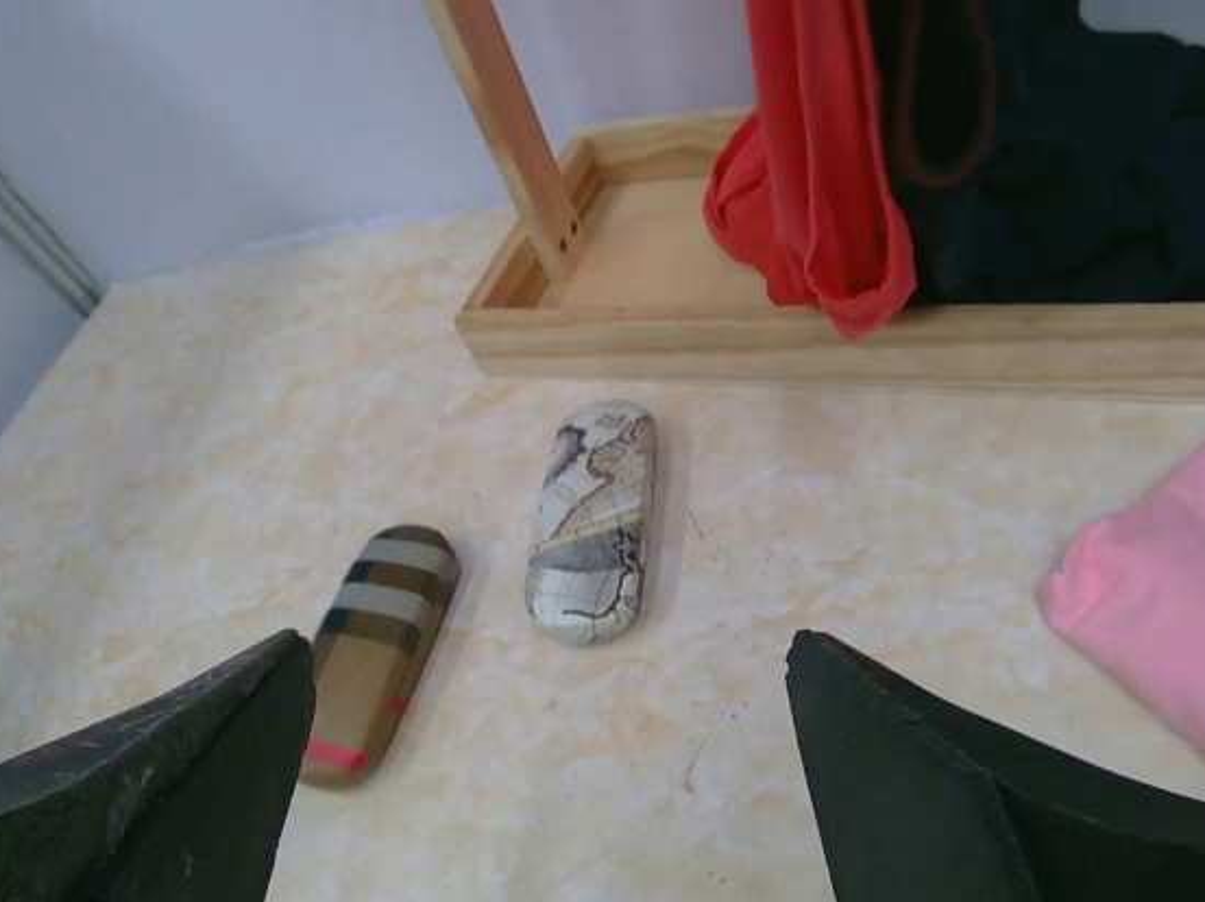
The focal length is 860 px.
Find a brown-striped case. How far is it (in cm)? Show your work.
Position in the image: (382, 626)
Edge pixels: (314, 783), (422, 528)
Apparent size = sqrt((422 - 314)**2 + (783 - 528)**2) = 277 px
True size ~ 15.3 cm
Distance = focal length * true size / apparent size = 860 * 15.3 / 277 = 47.5 cm
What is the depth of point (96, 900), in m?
0.08
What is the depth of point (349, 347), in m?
0.71
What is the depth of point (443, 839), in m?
0.42
